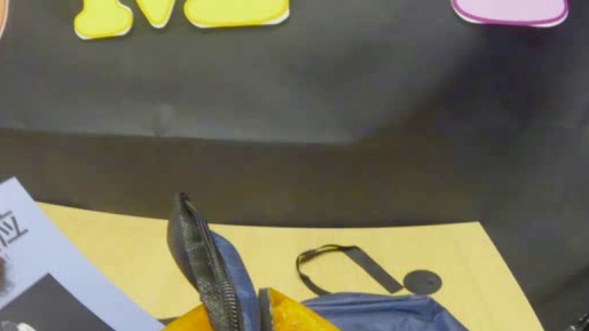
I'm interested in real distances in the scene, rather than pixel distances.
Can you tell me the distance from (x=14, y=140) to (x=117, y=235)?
304 mm

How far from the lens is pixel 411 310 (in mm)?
344

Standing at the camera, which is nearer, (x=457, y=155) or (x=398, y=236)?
(x=457, y=155)

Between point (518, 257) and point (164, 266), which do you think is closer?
point (164, 266)

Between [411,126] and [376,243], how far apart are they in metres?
0.23

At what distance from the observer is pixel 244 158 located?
0.54 meters

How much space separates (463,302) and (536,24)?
43.2 cm

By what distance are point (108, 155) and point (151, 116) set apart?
12.5 centimetres

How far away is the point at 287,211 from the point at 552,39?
515 mm

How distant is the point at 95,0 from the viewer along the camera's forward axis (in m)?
0.45

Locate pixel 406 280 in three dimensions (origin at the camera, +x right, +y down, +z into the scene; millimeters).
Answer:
(167, 194, 499)

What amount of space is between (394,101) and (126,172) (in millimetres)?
447

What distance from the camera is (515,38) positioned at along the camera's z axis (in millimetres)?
399

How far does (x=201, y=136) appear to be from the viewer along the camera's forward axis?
52.6 cm

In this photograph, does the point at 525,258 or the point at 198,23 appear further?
the point at 525,258

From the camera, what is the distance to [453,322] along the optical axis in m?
0.33

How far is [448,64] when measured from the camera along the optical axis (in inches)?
17.10

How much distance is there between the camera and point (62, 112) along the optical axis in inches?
20.78

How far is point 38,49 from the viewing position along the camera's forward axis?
48.4 centimetres

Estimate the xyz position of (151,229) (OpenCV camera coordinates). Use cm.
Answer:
(-24.6, 13.3, 59.9)

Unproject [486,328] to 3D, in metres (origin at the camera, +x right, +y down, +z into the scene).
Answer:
(0.259, 0.250, 0.389)
